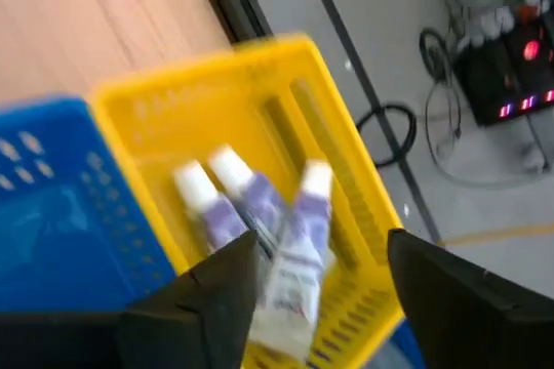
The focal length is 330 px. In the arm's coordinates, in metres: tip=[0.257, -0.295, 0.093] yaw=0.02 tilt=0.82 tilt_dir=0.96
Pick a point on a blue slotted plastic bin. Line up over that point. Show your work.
Blue slotted plastic bin: at (62, 252)
Going straight down, the gripper lands at: (225, 256)
Gap right in the picture ≈ -0.075 m
Gap up in the picture ≈ 0.000 m
Picture right, in the arm's axes = (cos(yaw), sin(yaw)) = (cos(0.02), sin(0.02)) = (1.000, 0.020)
Picture up, in the arm's axes = (-sin(yaw), cos(yaw)) = (-0.020, 1.000)
Move = gap right × picture right + gap up × picture up = -0.075 × (1.000, 0.020) + 0.000 × (-0.020, 1.000) = (-0.075, -0.002) m
Target = tip + move = (0.257, -0.295) + (-0.075, -0.002) = (0.182, -0.297) m
Distance to move = √((-0.075)² + (-0.002)²) = 0.075 m
Lined up before moving (within 0.02 m)? 0.075 ≥ 0.02, so no
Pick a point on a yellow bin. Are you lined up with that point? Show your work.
Yellow bin: at (253, 100)
Going straight down, the gripper lands at: (225, 256)
Gap right in the picture ≈ 0.008 m
Gap up in the picture ≈ 0.091 m
Picture right, in the arm's axes = (cos(yaw), sin(yaw)) = (cos(0.02), sin(0.02)) = (1.000, 0.020)
Picture up, in the arm's axes = (-sin(yaw), cos(yaw)) = (-0.020, 1.000)
Move = gap right × picture right + gap up × picture up = 0.008 × (1.000, 0.020) + 0.091 × (-0.020, 1.000) = (0.006, 0.091) m
Target = tip + move = (0.257, -0.295) + (0.006, 0.091) = (0.263, -0.204) m
Distance to move = √(0.006² + 0.091²) = 0.091 m
Lined up (within 0.02 m)? 0.091 ≥ 0.02, so no
